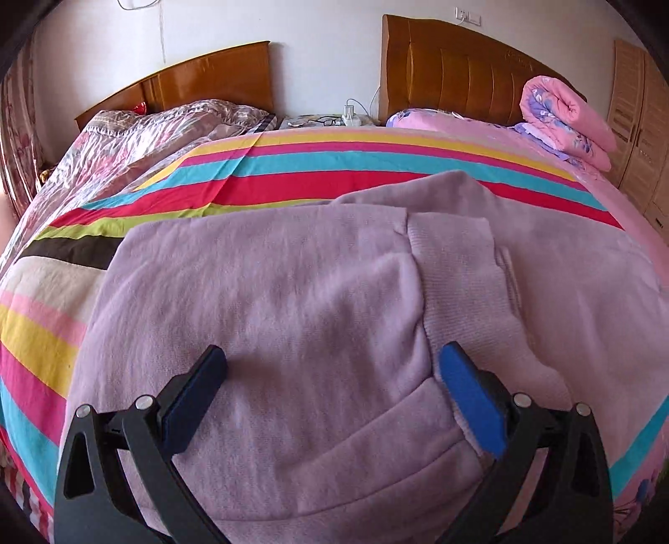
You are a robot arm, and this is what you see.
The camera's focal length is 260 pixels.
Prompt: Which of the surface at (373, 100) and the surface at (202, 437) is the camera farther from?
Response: The surface at (373, 100)

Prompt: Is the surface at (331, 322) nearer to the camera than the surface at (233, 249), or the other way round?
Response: The surface at (331, 322)

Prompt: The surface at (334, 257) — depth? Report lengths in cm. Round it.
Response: Around 14 cm

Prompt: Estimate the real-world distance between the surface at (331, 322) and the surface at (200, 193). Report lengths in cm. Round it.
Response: Around 24 cm

